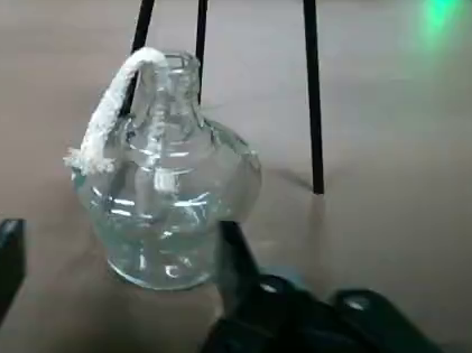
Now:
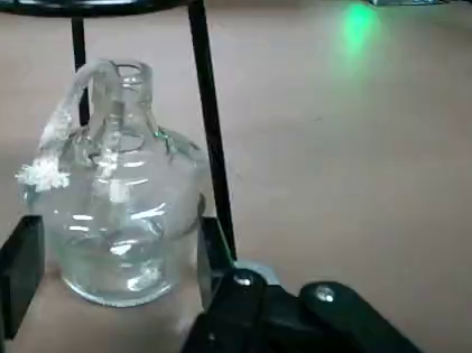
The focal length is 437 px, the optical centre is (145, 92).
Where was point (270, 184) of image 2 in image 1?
[348, 125]
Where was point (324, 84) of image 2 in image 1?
[400, 55]
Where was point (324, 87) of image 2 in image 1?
[400, 57]
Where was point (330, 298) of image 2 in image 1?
on the gripper
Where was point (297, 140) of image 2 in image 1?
[372, 96]
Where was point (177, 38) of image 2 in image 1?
[260, 12]
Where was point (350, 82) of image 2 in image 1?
[426, 54]
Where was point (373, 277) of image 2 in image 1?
[433, 191]
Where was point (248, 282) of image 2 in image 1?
on the gripper
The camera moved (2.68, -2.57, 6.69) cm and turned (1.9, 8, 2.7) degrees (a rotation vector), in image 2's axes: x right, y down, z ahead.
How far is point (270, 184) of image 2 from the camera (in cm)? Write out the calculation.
Same point in image 1: (348, 125)
Lens distortion: small
Without the rotation = (348, 125) rotated by (-1.9, -8, -2.7) degrees = (280, 130)
Disparity in y = 130 - 184 = -54 px
Pixels from centre = 130 - 92 = 38 px
Depth = (focal length · move down - pixels from centre · move ahead) / disparity = (437 · (-2.57) - 38 · 6.69) / (-54) = (-1123.09 - 254.22) / (-54) = -1377.31 / (-54) = 25.5 cm
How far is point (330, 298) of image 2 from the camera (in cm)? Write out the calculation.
Same point in image 1: it moves with the camera, so can't triangulate
Depth ≈ 9.5 cm
